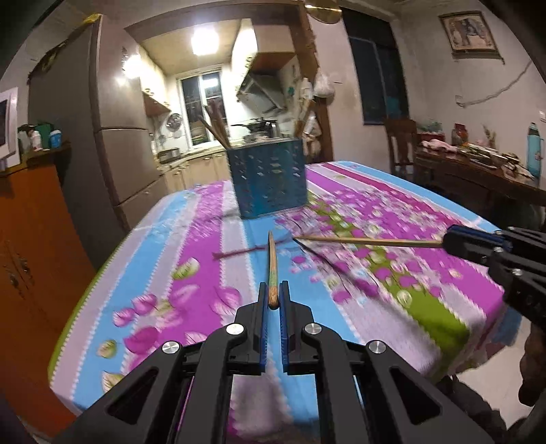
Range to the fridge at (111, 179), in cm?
Somewhere near 68.1 centimetres.
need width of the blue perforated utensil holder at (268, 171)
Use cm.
Roughly 14.0 centimetres.
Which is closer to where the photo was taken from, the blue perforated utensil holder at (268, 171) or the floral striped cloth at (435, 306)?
The floral striped cloth is nearer the lens.
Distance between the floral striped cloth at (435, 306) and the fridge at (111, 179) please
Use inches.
My estimate is 41.3 inches.
